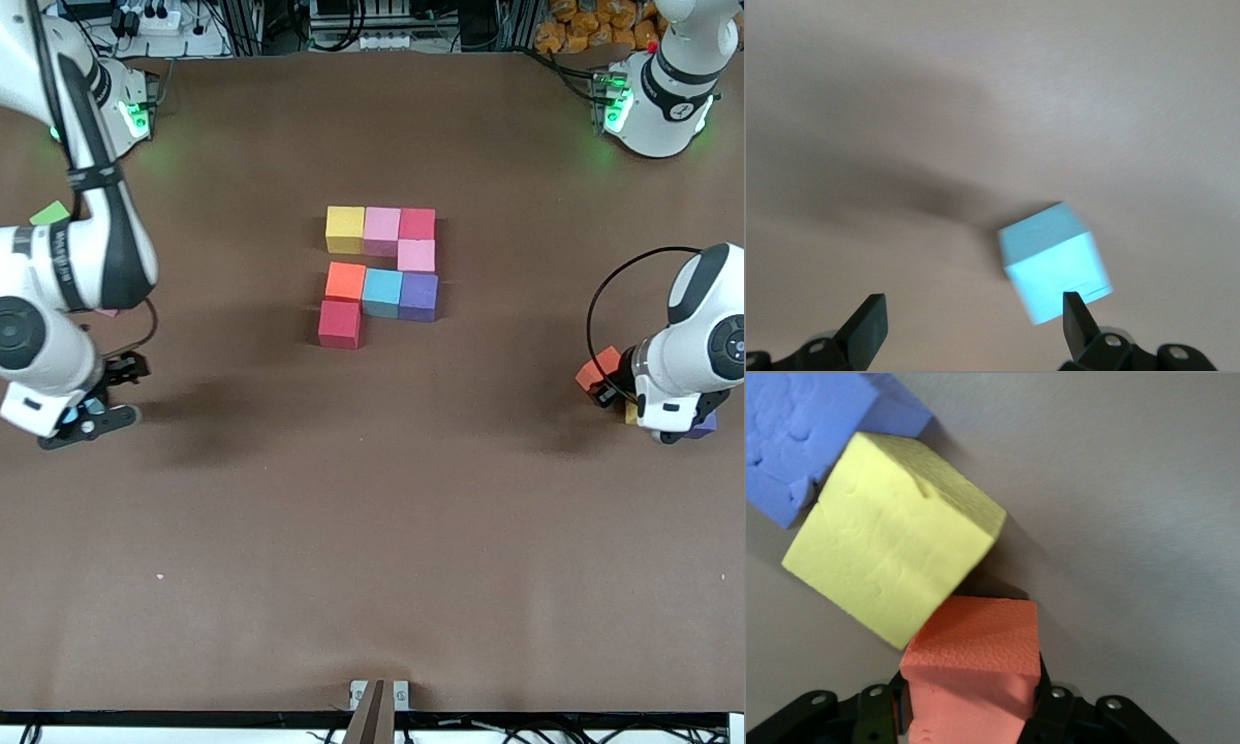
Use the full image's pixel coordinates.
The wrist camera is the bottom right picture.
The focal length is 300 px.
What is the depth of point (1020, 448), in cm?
14.8
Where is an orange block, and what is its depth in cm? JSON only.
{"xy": [975, 671], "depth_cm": 12.2}
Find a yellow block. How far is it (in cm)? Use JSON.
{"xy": [893, 532], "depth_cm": 10.7}
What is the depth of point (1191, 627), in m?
0.175
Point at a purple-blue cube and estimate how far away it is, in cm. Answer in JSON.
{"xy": [804, 439], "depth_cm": 10.0}
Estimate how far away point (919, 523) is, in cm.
10.6
